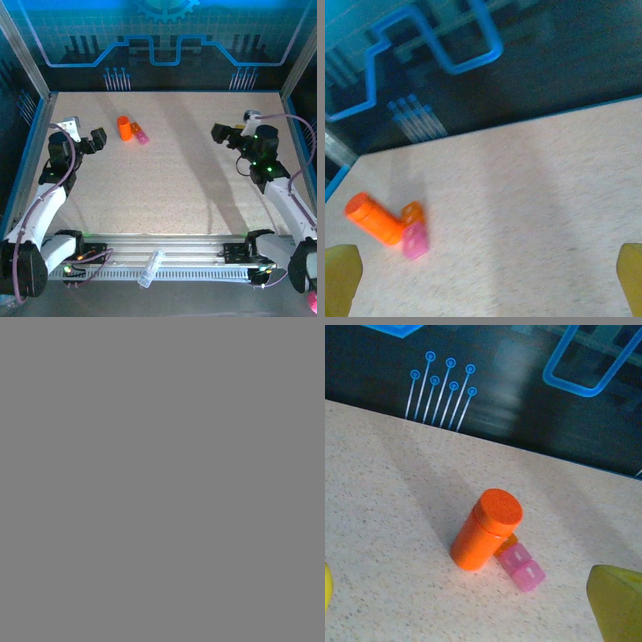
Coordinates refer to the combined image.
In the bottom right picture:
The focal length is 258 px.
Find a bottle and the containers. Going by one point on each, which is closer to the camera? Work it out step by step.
Bottle: at (485, 529), depth ≈ 27.4 cm
Containers: at (523, 567), depth ≈ 33.9 cm
Compare the depths: 27.4 < 33.9
Closer: bottle
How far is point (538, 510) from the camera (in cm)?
45.8
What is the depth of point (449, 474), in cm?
44.7
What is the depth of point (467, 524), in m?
0.297
